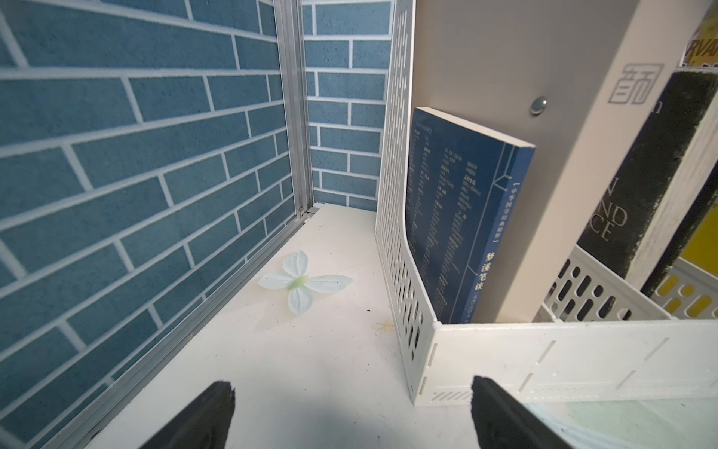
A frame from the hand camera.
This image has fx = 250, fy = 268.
Input: What distance separates point (76, 159) from the camera?
Output: Depth: 209 mm.
Input: how far is point (403, 405) from point (165, 168) in real life
Output: I'd say 327 mm.
Input: Is point (467, 167) less than 300 mm out from the lens?
Output: Yes.
